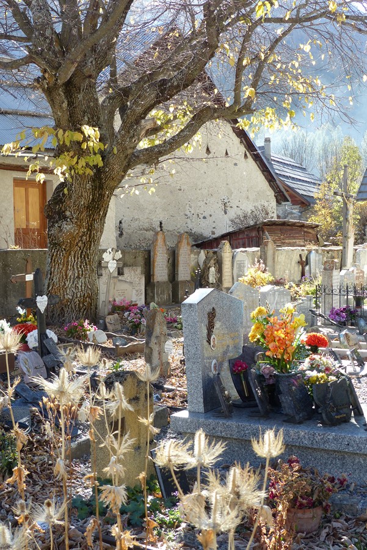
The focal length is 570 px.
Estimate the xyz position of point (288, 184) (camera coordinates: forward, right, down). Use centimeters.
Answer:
(2881, 533, -460)

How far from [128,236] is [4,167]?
5.14 m

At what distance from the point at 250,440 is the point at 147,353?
3125 mm

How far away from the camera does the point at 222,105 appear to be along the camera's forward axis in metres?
14.3

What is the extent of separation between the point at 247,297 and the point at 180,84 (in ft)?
12.0

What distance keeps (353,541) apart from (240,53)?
26.6ft

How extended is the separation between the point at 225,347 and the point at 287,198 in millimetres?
19202

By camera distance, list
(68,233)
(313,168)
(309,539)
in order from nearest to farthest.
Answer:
1. (309,539)
2. (68,233)
3. (313,168)

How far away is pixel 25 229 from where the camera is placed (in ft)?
52.3

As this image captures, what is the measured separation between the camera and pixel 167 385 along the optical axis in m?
6.93

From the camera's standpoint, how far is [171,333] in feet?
33.7

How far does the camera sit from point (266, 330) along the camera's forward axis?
5.00 m

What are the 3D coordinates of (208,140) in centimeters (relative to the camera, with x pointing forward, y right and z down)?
(2062, 91, -487)

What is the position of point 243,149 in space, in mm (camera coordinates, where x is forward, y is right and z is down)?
(22016, 2343, -4864)

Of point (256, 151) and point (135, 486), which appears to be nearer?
point (135, 486)

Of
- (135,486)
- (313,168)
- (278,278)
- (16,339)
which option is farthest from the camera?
(313,168)

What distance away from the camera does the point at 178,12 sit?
29.0 feet

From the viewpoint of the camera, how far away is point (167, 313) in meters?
13.0

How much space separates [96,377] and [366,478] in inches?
122

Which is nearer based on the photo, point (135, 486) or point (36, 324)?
point (135, 486)

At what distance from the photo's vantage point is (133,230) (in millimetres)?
18781

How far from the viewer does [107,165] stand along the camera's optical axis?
9.71 meters
